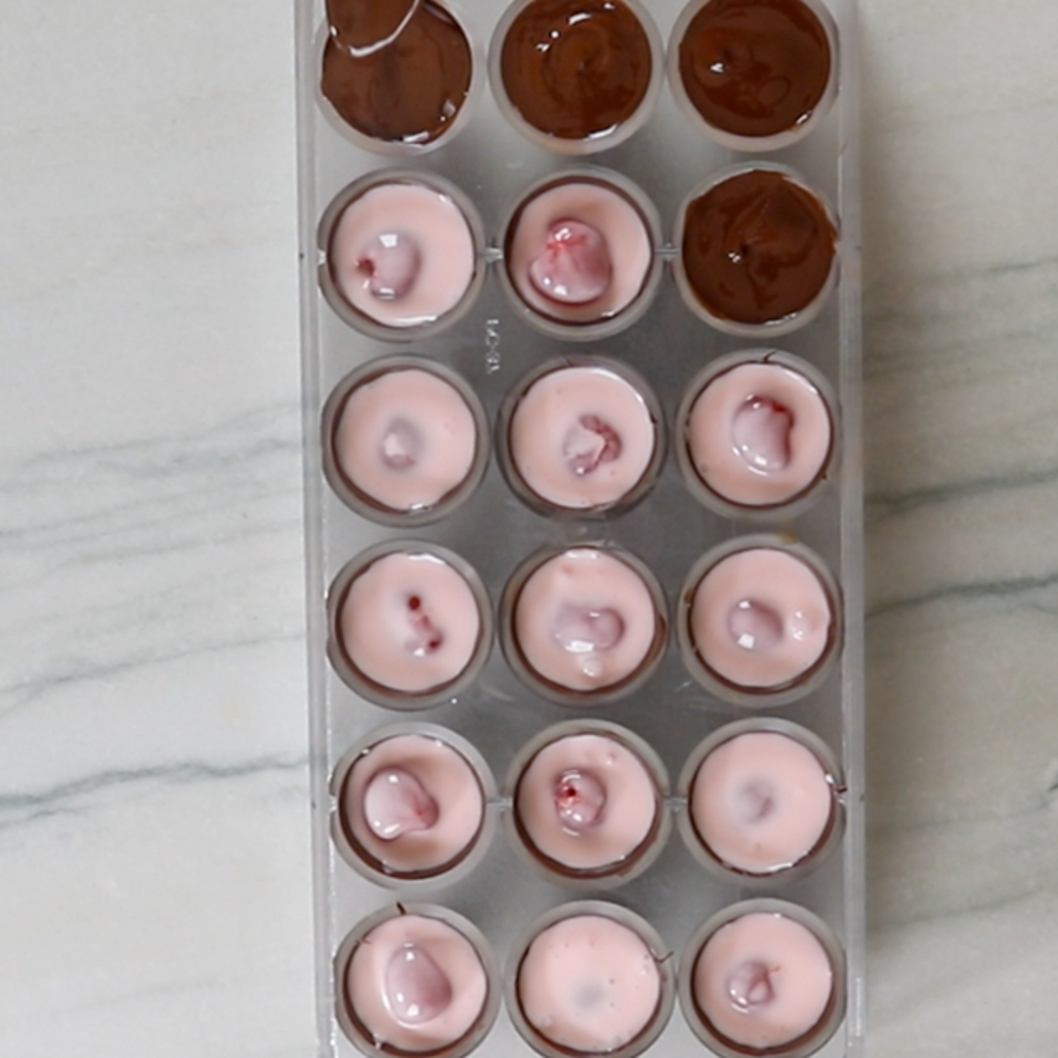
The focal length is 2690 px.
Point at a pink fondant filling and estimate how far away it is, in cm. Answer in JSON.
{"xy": [578, 251], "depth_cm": 62.5}
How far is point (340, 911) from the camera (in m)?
0.643
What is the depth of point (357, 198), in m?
0.631
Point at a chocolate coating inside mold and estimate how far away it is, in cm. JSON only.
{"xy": [576, 62], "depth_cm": 62.9}
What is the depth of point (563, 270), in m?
0.626
